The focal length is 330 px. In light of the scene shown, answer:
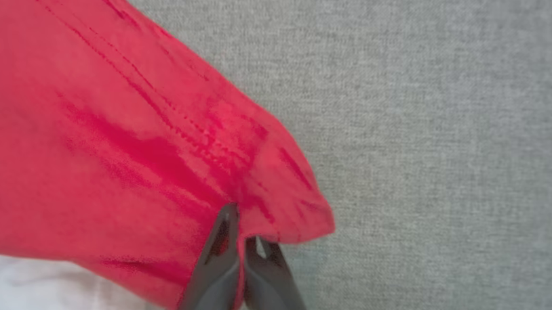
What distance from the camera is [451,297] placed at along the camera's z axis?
127 millimetres

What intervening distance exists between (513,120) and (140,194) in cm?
13.9

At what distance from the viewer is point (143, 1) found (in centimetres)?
12.8

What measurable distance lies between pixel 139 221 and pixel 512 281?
0.14 m

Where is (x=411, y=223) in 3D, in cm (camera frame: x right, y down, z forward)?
(4.9, 2.5, 12.7)

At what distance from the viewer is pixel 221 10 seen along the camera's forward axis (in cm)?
12.9

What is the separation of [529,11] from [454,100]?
0.145 ft

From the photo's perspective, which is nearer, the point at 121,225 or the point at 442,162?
the point at 121,225

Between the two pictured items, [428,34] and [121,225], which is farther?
[428,34]

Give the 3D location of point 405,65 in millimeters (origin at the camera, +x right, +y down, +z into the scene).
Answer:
(46, -32, 131)

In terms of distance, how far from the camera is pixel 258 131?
11.9cm

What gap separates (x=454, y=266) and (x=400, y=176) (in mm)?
39

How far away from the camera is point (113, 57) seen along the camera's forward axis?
0.12 meters

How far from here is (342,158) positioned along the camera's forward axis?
0.13m

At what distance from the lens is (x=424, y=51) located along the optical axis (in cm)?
13.2

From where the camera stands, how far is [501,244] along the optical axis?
129 millimetres

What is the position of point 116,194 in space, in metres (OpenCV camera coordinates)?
(-0.058, 0.014, 0.114)

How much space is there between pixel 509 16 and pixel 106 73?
0.494 feet

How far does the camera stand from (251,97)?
0.414ft

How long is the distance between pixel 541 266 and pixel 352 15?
0.380 feet
